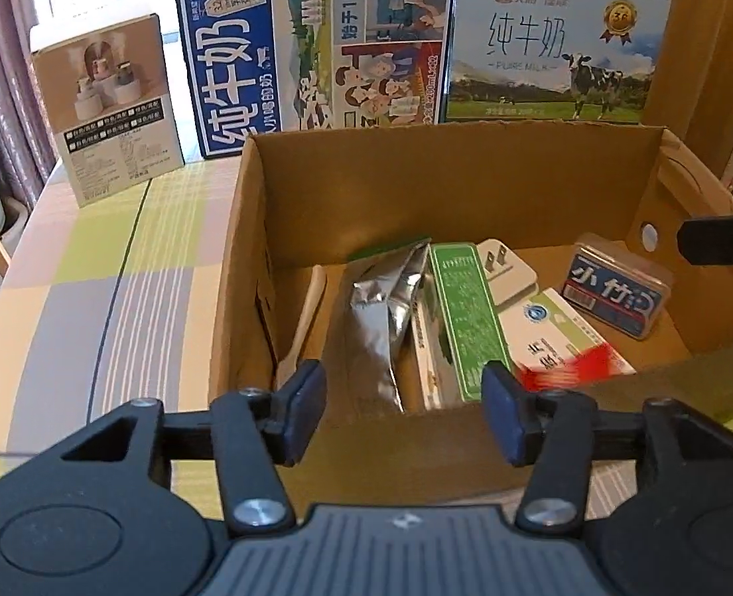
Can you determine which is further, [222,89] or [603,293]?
[222,89]

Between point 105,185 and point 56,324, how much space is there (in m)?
0.17

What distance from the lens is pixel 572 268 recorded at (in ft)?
1.16

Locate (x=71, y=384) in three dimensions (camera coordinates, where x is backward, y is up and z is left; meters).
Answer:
(-0.328, -0.070, 0.226)

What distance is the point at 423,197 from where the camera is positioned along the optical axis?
0.37 meters

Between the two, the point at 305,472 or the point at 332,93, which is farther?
the point at 332,93

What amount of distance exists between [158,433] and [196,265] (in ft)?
1.15

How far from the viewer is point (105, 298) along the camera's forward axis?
1.266 feet

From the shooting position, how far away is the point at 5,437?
291 mm

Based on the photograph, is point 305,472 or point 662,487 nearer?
point 662,487

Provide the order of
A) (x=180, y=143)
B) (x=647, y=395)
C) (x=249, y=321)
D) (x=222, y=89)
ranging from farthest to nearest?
(x=180, y=143) > (x=222, y=89) > (x=249, y=321) > (x=647, y=395)

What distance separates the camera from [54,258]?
415 mm

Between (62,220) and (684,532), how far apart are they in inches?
21.82

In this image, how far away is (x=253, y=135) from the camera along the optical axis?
12.28 inches

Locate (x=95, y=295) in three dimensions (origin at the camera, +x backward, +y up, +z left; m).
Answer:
(-0.387, -0.003, 0.237)

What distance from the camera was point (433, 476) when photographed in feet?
0.76

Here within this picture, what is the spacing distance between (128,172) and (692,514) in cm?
54.2

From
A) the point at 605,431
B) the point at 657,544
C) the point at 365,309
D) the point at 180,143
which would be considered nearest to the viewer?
the point at 657,544

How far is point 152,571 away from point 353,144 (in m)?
0.31

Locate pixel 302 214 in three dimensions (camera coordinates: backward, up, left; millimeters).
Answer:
(-363, 62, 48)

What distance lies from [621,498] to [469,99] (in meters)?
0.44

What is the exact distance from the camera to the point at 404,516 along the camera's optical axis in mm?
63

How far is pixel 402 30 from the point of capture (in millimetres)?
451
